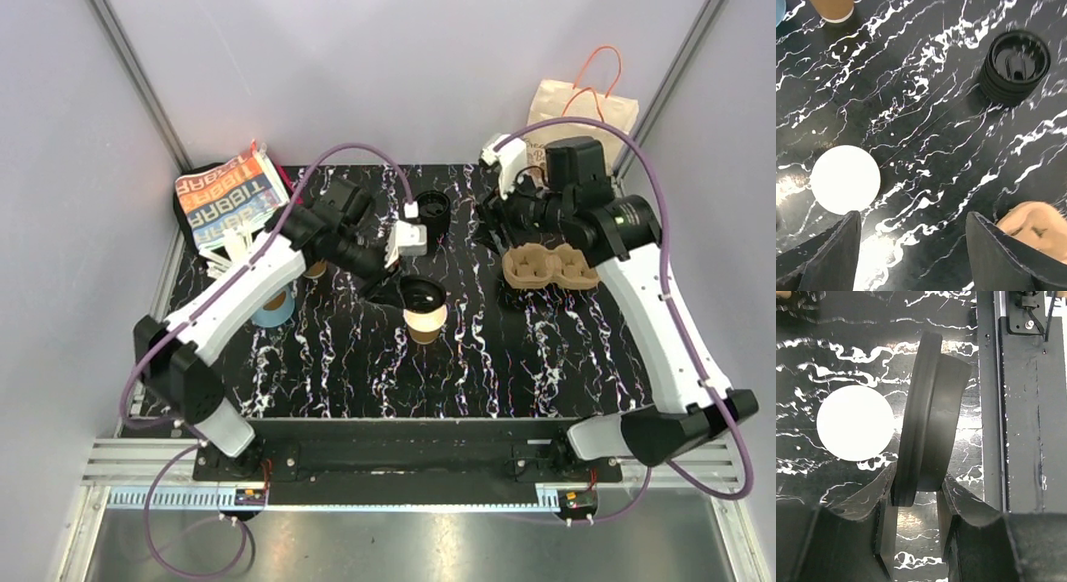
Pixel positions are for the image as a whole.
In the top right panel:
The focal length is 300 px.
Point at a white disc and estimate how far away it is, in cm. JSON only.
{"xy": [845, 179], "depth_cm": 38.3}
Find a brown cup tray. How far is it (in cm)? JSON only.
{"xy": [1054, 236], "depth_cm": 42.7}
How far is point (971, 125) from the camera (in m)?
0.49
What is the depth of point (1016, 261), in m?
0.09
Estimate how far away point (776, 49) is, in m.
0.49
